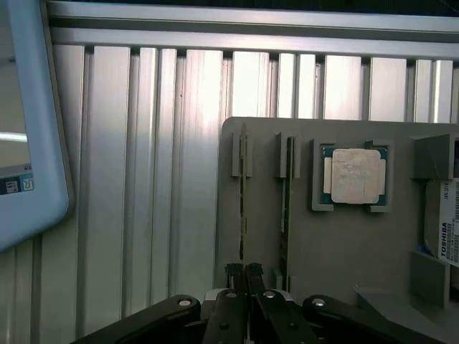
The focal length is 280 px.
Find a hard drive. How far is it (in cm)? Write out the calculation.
Location: (445, 222)
Edge pixels: (441, 180), (441, 259)
Size in the image = 259 − 180 = 79 px
Actual size ≈ 5.9 cm
Depth = focal length × actual size / size in the image = 280 × 5.9 / 79 = 20.9 cm
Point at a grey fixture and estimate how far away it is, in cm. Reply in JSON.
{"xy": [345, 251], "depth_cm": 23.5}
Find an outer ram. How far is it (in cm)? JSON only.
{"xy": [243, 215], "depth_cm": 23.1}
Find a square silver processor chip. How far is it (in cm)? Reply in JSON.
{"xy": [355, 176], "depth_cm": 22.2}
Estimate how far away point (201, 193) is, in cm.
24.1
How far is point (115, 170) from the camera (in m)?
0.241
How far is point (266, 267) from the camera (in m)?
0.235
